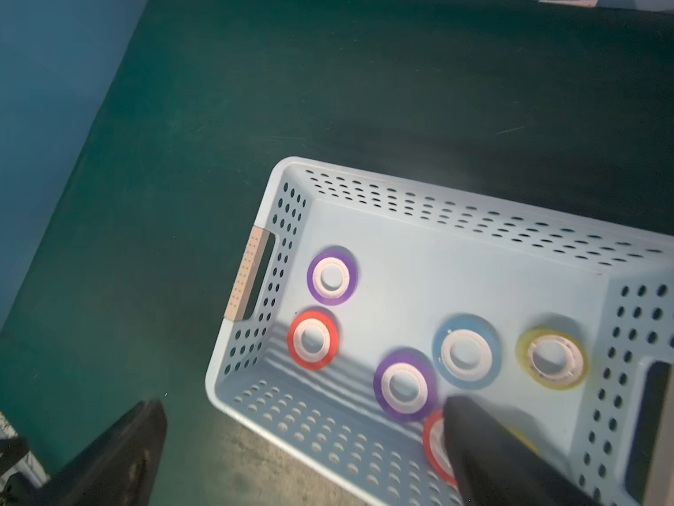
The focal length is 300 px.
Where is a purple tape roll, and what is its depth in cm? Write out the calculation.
Pixel: (405, 363)
Edges: (374, 392), (435, 380)
Size in the image = sqrt((435 - 374)^2 + (392 - 380)^2) = 62 px
Physical size: about 5.5 cm
Depth = focal length * physical size / size in the image = 300 * 5.5 / 62 = 26.6 cm
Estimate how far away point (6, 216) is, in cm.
44.2
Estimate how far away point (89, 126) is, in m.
0.486
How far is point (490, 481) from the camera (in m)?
0.078
